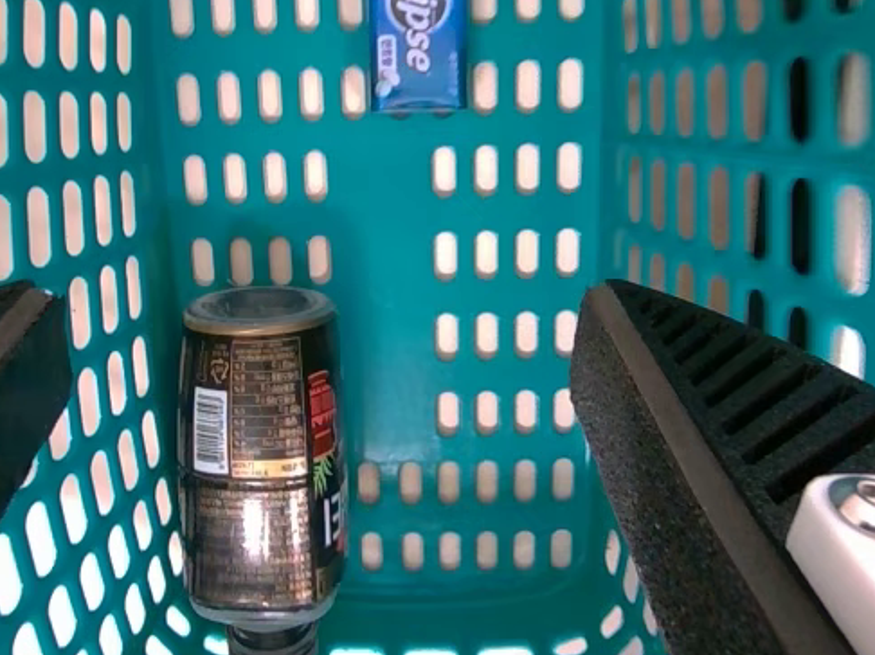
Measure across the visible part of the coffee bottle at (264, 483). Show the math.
Real span ≈ 6.4 cm
Opposite edges: (178, 486), (342, 481)
Span in pixels = √((342 − 178)² + (486 − 481)²) = 164 px
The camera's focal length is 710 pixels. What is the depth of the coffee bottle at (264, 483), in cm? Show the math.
Depth = focal length × real span / span in pixels = 710 × 6.4 / 164 = 27.7 cm
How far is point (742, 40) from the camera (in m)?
0.196
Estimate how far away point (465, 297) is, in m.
0.313
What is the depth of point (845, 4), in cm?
15.7
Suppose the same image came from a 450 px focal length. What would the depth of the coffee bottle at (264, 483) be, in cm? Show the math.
Depth = focal length × real span / span in pixels = 450 × 6.4 / 164 = 17.6 cm
